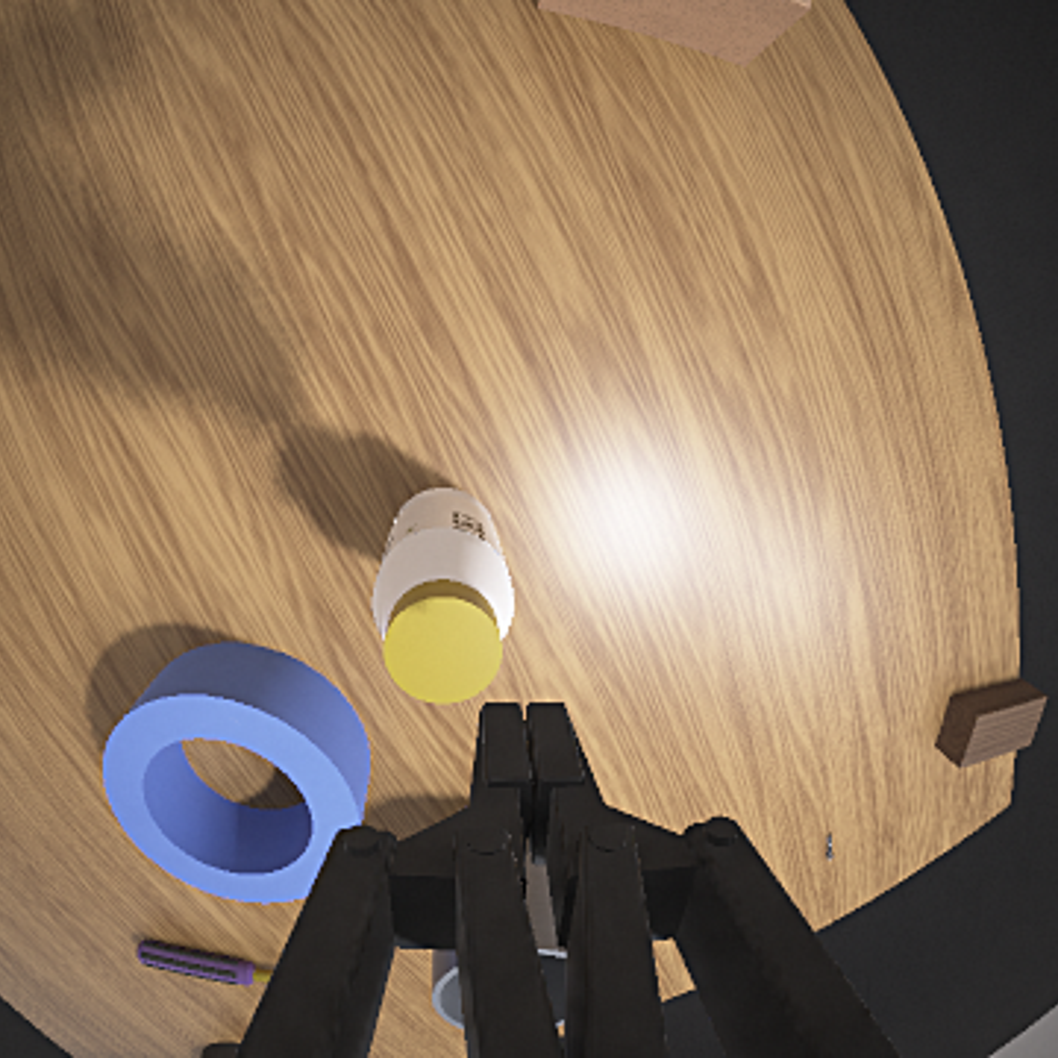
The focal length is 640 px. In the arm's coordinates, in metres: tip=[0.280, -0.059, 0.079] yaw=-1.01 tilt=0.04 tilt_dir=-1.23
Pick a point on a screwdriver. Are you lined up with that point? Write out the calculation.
Screwdriver: pixel (201, 962)
Going straight down, the gripper lands at: (494, 606)
Gap right in the picture ≈ -0.167 m
Gap up in the picture ≈ -0.279 m
Picture right, in the arm's axes = (cos(yaw), sin(yaw)) = (cos(-1.01), sin(-1.01)) = (0.532, -0.847)
Picture up, in the arm's axes = (-sin(yaw), cos(yaw)) = (0.847, 0.532)
Move = gap right × picture right + gap up × picture up = -0.167 × (0.532, -0.847) + (-0.279) × (0.847, 0.532) = (-0.325, -0.007) m
New position = tip + move = (0.280, -0.059) + (-0.325, -0.007) = (-0.045, -0.066) m
Length of the move = √((-0.325)² + (-0.007)²) = 0.325 m
Lined up (within 0.02 m)? 0.325 ≥ 0.02, so no
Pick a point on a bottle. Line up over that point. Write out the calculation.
Bottle: pixel (442, 606)
Going straight down, the gripper lands at: (494, 606)
Gap right in the picture ≈ -0.015 m
Gap up in the picture ≈ 0.007 m
Picture right, in the arm's axes = (cos(yaw), sin(yaw)) = (cos(-1.01), sin(-1.01)) = (0.532, -0.847)
Picture up, in the arm's axes = (-sin(yaw), cos(yaw)) = (0.847, 0.532)
Move = gap right × picture right + gap up × picture up = -0.015 × (0.532, -0.847) + 0.007 × (0.847, 0.532) = (-0.002, 0.016) m
New position = tip + move = (0.280, -0.059) + (-0.002, 0.016) = (0.278, -0.043) m
Length of the move = √((-0.002)² + 0.016²) = 0.016 m
Lined up already (within 0.02 m)? 0.016 < 0.02, so yes
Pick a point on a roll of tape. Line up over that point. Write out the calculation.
Roll of tape: pixel (254, 715)
Going straight down, the gripper lands at: (494, 606)
Gap right in the picture ≈ -0.086 m
Gap up in the picture ≈ -0.062 m
Picture right, in the arm's axes = (cos(yaw), sin(yaw)) = (cos(-1.01), sin(-1.01)) = (0.532, -0.847)
Picture up, in the arm's axes = (-sin(yaw), cos(yaw)) = (0.847, 0.532)
Move = gap right × picture right + gap up × picture up = -0.086 × (0.532, -0.847) + (-0.062) × (0.847, 0.532) = (-0.098, 0.040) m
New position = tip + move = (0.280, -0.059) + (-0.098, 0.040) = (0.182, -0.019) m
Length of the move = √((-0.098)² + 0.040²) = 0.106 m
Lined up already (within 0.02 m)? 0.106 ≥ 0.02, so no
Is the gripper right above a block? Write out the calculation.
Block: pixel (988, 721)
Going straight down, the gripper lands at: (494, 606)
Gap right in the picture ≈ 0.296 m
Gap up in the picture ≈ -0.107 m
Picture right, in the arm's axes = (cos(yaw), sin(yaw)) = (cos(-1.01), sin(-1.01)) = (0.532, -0.847)
Picture up, in the arm's axes = (-sin(yaw), cos(yaw)) = (0.847, 0.532)
Move = gap right × picture right + gap up × picture up = 0.296 × (0.532, -0.847) + (-0.107) × (0.847, 0.532) = (0.067, -0.308) m
New position = tip + move = (0.280, -0.059) + (0.067, -0.308) = (0.347, -0.367) m
Length of the move = √(0.067² + (-0.308)²) = 0.315 m
Lined up (within 0.02 m)? 0.315 ≥ 0.02, so no
